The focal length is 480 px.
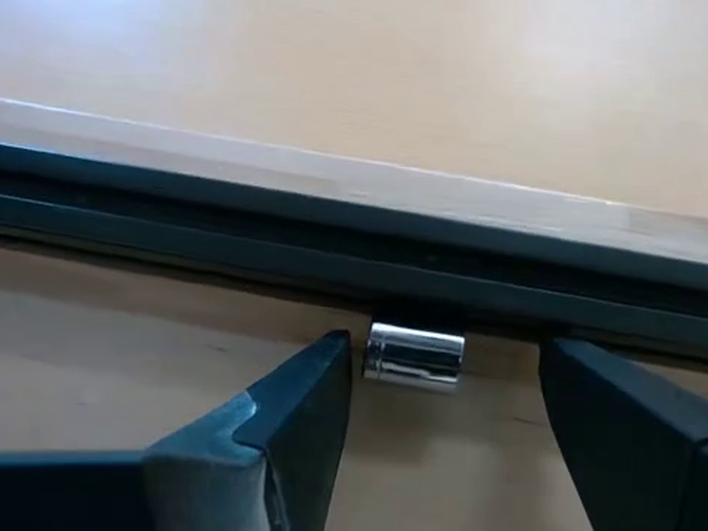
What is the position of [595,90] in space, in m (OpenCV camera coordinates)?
(0.074, -0.053, 0.138)

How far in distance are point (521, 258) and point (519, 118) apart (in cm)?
5.5

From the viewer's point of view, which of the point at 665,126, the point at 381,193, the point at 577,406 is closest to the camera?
the point at 577,406

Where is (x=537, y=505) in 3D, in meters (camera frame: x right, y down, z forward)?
(0.040, 0.053, 0.101)

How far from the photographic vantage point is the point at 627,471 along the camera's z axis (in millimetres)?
67

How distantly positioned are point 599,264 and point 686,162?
61 mm

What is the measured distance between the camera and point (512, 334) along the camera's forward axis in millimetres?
112

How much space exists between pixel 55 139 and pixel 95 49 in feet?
0.176

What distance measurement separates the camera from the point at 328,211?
0.105 metres

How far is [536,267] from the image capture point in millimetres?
102

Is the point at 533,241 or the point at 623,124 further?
the point at 623,124

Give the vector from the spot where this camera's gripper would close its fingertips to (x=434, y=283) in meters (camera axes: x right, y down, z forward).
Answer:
(-0.004, -0.015, -0.004)

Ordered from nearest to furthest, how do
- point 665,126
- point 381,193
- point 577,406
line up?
1. point 577,406
2. point 381,193
3. point 665,126

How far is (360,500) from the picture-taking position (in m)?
0.104

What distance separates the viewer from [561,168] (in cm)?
12.9

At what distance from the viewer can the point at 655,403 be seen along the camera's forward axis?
64 mm

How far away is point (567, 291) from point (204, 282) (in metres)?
0.087

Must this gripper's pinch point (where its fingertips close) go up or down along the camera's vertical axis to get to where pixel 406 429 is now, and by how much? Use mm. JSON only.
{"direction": "down", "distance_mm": 19}

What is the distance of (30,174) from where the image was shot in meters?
0.118

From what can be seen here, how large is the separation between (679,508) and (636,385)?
1.8 cm

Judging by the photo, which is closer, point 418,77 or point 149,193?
point 149,193

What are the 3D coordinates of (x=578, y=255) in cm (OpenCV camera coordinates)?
(4.8, -0.2, 9.7)

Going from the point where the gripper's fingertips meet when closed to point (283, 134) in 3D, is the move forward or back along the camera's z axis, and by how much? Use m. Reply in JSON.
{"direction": "forward", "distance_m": 0.031}

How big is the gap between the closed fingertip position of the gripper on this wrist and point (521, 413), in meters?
0.023

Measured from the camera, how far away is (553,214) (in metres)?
0.104

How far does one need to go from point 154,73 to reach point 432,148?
0.088 m

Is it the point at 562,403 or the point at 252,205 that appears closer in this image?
the point at 562,403
